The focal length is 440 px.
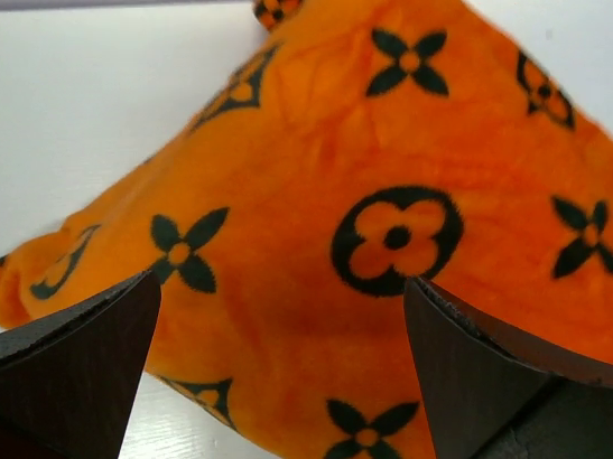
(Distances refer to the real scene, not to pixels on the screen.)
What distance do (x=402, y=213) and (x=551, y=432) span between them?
0.480 feet

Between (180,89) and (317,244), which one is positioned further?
(180,89)

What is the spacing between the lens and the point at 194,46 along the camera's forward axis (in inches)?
15.05

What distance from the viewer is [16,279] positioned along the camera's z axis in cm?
28.6

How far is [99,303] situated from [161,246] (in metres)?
0.11

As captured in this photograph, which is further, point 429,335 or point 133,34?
point 133,34

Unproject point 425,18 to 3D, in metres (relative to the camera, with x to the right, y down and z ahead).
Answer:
(0.066, -0.118, 0.241)

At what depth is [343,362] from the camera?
20.9cm

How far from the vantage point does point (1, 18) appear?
1.148 feet

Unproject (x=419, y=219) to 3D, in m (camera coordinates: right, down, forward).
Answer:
(0.053, -0.005, 0.204)

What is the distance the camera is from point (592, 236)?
0.22 m

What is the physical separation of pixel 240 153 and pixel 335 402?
134 millimetres

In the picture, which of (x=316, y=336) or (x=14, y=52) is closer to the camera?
(x=316, y=336)

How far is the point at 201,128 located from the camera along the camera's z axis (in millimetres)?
244

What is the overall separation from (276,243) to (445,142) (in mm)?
97

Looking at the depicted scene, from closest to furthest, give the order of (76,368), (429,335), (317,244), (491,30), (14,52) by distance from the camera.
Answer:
1. (76,368)
2. (429,335)
3. (317,244)
4. (491,30)
5. (14,52)

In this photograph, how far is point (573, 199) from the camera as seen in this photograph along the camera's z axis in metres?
0.22

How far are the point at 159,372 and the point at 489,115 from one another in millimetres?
228

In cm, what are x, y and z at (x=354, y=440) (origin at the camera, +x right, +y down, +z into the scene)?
(2.4, 10.7, 21.9)

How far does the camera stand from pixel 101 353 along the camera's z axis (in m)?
0.10

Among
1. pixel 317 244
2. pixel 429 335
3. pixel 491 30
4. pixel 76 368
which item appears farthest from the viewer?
pixel 491 30

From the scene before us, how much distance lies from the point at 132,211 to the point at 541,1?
48.7 cm

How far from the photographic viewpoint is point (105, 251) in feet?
0.78
